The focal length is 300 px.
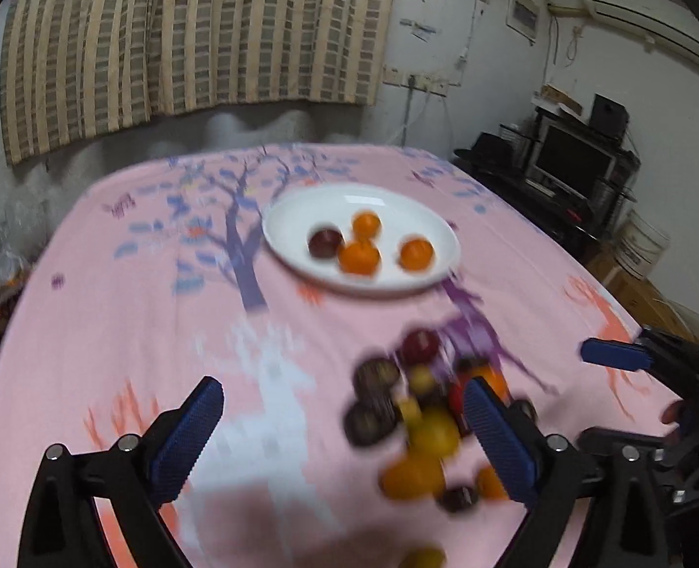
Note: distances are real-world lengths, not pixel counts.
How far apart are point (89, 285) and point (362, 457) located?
0.357 m

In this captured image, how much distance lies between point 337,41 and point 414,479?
108.6 cm

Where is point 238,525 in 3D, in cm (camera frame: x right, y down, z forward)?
(-7.2, 15.7, 14.0)

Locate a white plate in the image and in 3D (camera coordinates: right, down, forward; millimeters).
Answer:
(297, 215), at (-74, -98, 418)

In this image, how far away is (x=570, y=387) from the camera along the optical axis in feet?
0.838

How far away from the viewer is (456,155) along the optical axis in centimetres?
136.1

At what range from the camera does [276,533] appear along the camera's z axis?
14.1 centimetres

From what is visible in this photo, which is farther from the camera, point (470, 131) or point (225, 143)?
point (470, 131)

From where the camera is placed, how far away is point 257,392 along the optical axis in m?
0.224

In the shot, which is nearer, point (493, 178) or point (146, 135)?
point (146, 135)

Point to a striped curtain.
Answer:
[189, 43]

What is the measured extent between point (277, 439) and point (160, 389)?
0.356 feet

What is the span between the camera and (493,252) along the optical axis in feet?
1.438

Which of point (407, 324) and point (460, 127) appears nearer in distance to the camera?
point (407, 324)

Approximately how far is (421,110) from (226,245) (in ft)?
3.881

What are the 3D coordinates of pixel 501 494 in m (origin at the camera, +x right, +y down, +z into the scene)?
(0.111, 0.150, 0.157)

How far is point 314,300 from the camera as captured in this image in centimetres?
30.9

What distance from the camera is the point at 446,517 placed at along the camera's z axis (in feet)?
0.526

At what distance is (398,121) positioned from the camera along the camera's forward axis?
3.824ft

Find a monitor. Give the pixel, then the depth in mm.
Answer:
(571, 158), 1118 mm
